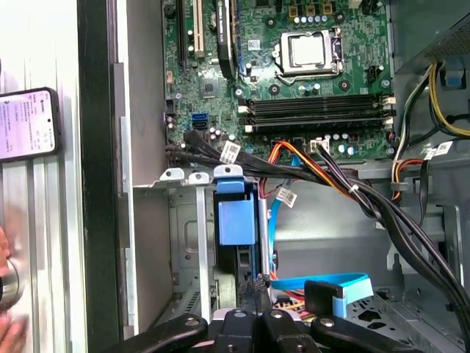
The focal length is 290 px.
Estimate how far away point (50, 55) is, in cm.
35.3
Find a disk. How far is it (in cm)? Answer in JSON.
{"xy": [236, 243], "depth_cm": 17.4}
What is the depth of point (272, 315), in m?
0.11
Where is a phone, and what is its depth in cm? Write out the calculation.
Position in the image: (29, 123)
Endpoints: (24, 91), (32, 155)
Size in pixels = √((32 − 24)² + (155 − 91)²) = 64 px
Physical size ≈ 7.7 cm
Distance from the camera = focal length × physical size ÷ size in pixels = 290 × 7.7 ÷ 64 = 34.9 cm
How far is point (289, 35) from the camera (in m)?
0.31
